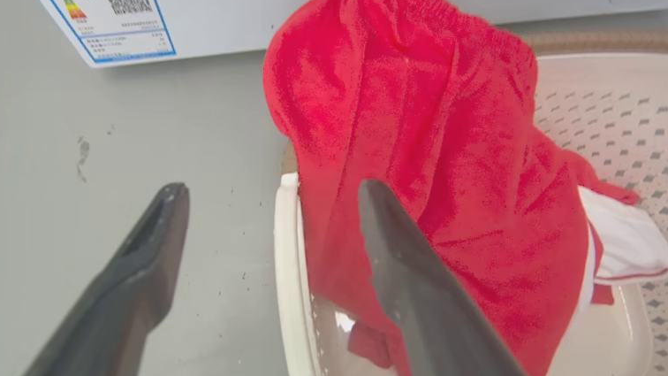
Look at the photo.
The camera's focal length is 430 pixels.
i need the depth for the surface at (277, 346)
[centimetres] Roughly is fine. around 36 centimetres
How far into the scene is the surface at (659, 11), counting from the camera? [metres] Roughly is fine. around 0.46 metres
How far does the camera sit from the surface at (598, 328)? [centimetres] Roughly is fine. around 36 centimetres
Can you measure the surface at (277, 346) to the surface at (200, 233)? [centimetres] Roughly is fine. around 12 centimetres
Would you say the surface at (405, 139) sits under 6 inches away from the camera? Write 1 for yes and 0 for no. 0
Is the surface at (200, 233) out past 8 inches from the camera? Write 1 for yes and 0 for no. 1
